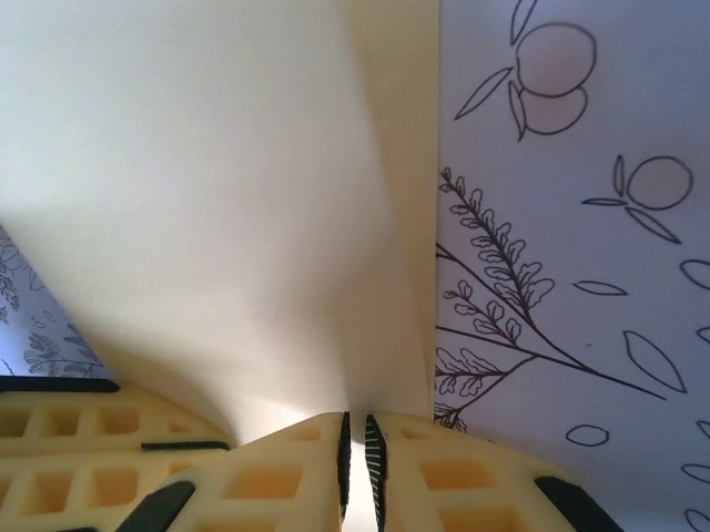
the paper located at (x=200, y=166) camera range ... 8.8 centimetres
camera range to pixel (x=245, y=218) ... 8.8 centimetres
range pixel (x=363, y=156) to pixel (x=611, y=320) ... 4.5 centimetres
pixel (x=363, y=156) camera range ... 7.1 centimetres
